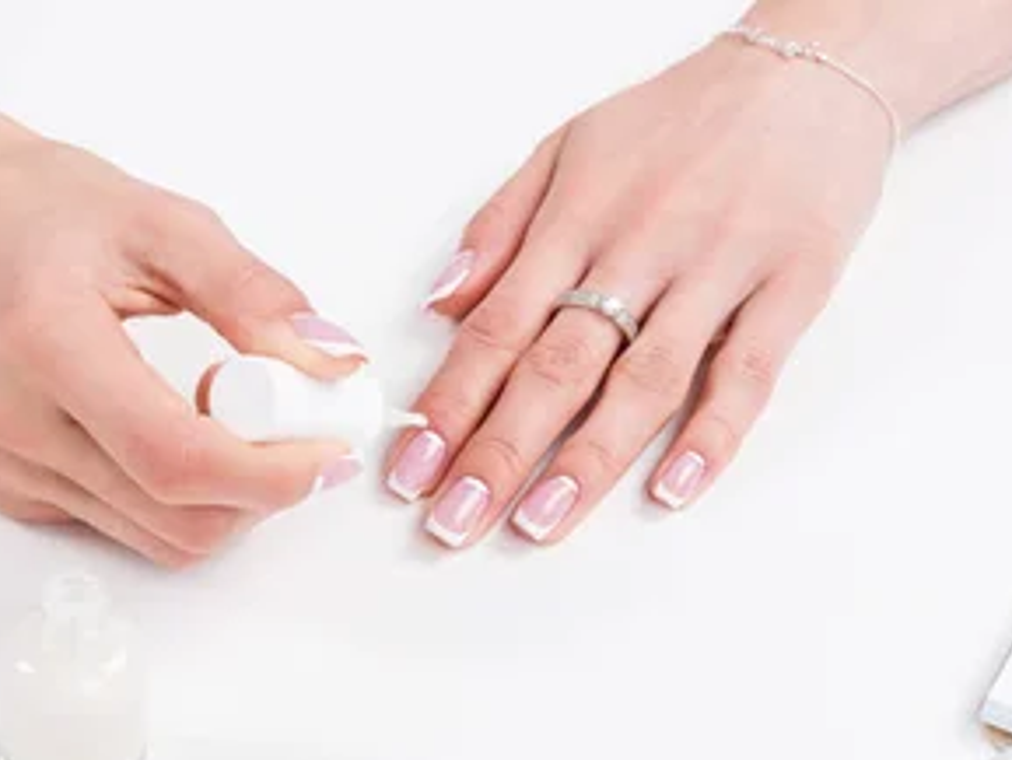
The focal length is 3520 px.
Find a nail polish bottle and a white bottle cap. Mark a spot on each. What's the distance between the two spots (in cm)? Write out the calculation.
Nail polish bottle: pixel (75, 702), depth ≈ 69.3 cm
White bottle cap: pixel (299, 404), depth ≈ 74.1 cm
Gap in the image plane ≈ 7.8 cm
Depth gap = 74.1 - 69.3 = 4.8 cm
Straight-line distance = sqrt(gap in the image plane^2 + depth gap^2) = sqrt(7.8^2 + 4.8^2) = 9.2 cm
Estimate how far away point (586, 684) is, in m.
0.74
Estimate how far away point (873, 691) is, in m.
0.74
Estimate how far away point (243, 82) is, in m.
0.89
